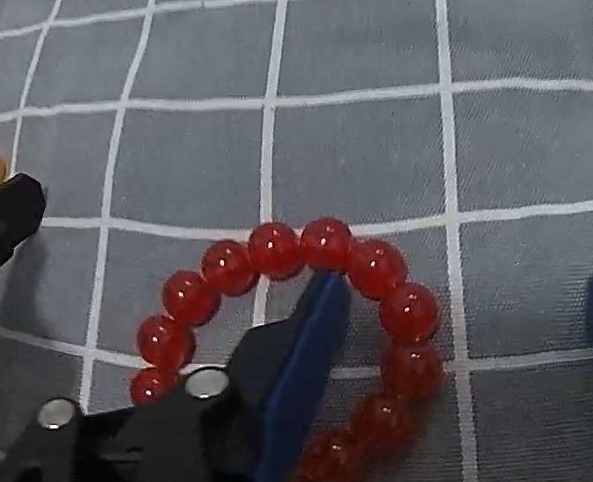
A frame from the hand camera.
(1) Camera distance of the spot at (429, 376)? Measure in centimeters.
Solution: 11.4cm
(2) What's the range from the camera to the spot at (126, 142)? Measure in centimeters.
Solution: 15.9cm
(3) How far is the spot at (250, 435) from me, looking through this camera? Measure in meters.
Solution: 0.080m
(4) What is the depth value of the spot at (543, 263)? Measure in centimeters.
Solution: 12.0cm
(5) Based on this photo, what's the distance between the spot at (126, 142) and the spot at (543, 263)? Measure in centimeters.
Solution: 12.3cm
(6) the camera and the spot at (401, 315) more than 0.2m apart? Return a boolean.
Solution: false
